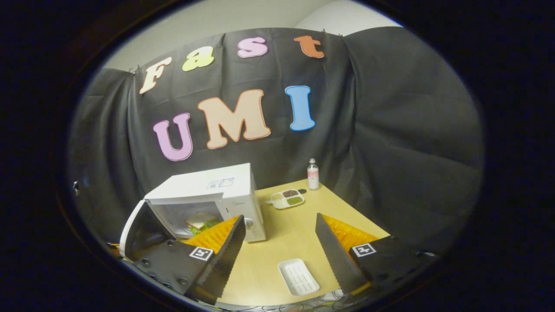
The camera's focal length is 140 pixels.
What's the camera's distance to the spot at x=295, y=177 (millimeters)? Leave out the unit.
880
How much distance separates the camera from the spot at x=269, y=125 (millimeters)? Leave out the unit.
745
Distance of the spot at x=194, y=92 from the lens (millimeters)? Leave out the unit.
592
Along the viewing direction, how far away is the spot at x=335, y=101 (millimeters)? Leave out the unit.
767
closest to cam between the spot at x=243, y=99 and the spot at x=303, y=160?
spot at x=243, y=99
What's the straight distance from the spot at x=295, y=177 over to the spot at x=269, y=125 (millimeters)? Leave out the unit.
397
